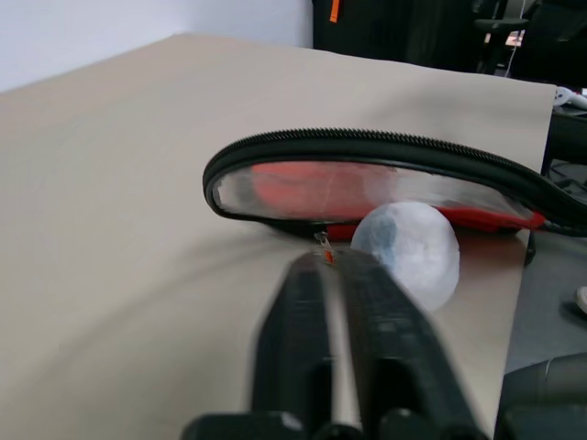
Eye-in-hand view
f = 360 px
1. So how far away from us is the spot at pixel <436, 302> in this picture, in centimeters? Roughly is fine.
Looks like 20cm.
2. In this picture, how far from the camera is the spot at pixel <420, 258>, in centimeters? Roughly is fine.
Depth: 19cm.
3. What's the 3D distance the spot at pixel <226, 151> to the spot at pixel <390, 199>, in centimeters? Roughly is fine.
Around 10cm.
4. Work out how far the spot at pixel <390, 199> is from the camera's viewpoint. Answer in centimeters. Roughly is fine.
Looks like 20cm.
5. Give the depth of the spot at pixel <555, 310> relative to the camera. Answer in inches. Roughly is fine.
It's roughly 42in from the lens.
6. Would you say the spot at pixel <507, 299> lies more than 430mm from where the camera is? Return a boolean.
false
